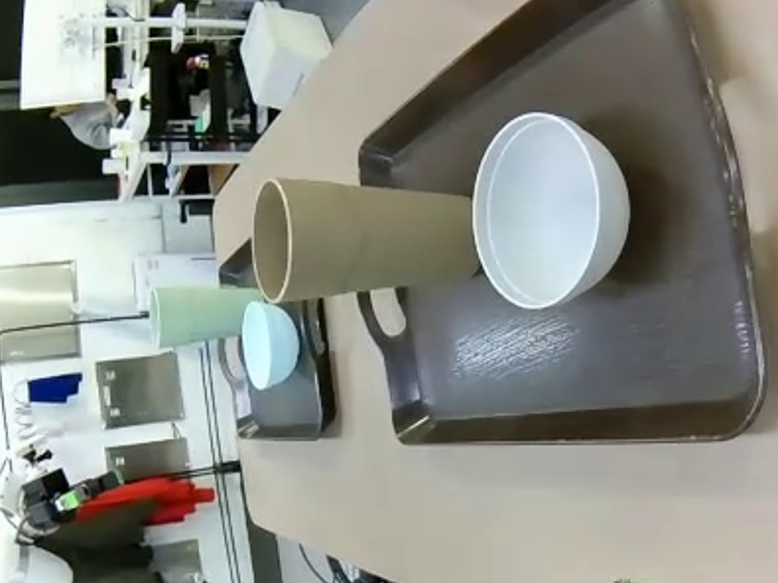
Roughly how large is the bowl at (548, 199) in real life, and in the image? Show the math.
Actual size ≈ 11.6 cm
Opposite edges: (551, 115), (551, 306)
Size in pixels = 306 - 115 = 191 px
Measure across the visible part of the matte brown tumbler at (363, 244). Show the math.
Actual size ≈ 7.4 cm
Opposite edges: (356, 187), (369, 289)
Size in pixels = √((369 - 356)² + (289 - 187)²) = 103 px
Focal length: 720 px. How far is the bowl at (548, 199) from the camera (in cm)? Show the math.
Depth = focal length × actual size / size in pixels = 720 × 11.6 / 191 = 43.7 cm
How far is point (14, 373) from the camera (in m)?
4.135
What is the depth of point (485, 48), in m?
0.465
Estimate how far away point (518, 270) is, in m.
0.449
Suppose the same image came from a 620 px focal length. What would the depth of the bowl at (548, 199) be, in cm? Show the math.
Depth = focal length × actual size / size in pixels = 620 × 11.6 / 191 = 37.7 cm
